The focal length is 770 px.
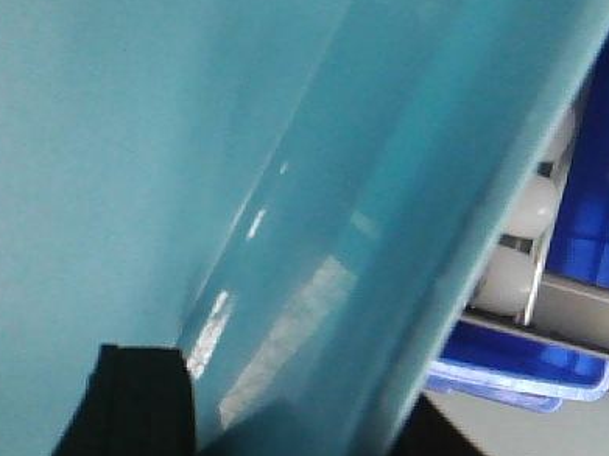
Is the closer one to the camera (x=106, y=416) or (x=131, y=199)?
(x=106, y=416)

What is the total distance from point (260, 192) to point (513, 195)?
8.9 cm

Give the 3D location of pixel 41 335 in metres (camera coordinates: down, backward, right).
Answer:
(0.025, -0.178, -0.061)

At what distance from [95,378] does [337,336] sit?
0.105 ft

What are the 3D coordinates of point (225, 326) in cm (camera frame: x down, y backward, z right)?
(1.9, -15.4, -1.6)

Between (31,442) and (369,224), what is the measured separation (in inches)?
4.28

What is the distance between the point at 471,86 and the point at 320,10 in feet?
0.26

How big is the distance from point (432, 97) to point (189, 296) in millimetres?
84

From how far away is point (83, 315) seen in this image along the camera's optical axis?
18.0cm

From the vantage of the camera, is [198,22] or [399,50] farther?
[198,22]

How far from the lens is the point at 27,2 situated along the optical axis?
0.546 ft

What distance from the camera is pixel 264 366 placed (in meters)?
0.12

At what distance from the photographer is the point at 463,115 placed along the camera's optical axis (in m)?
0.10

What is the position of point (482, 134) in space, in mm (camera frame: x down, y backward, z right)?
(-12, -98, 22)

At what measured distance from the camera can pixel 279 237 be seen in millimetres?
152

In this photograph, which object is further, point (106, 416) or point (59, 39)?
point (59, 39)

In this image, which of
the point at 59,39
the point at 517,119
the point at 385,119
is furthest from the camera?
the point at 59,39

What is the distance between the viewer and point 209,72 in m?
0.18

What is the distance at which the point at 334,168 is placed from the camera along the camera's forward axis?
0.473 ft

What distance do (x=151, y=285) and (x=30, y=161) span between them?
4.0cm

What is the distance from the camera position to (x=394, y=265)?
0.10 m

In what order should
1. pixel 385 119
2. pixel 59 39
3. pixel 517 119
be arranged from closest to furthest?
pixel 517 119, pixel 385 119, pixel 59 39

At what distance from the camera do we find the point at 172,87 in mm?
176
